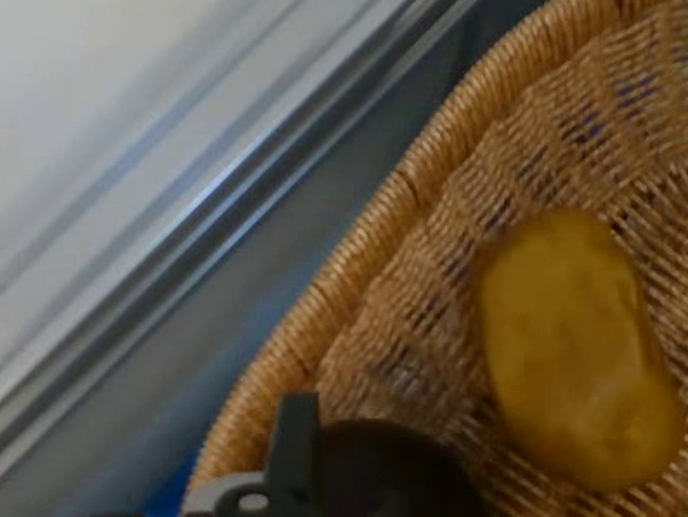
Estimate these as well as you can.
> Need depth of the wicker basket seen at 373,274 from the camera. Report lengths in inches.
13.5
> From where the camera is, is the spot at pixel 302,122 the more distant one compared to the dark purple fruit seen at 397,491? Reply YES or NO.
YES
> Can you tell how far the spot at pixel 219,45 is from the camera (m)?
0.510
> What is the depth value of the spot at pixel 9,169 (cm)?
49.5
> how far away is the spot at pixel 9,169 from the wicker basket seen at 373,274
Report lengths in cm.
23.1
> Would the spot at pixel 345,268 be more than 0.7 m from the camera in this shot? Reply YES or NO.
NO
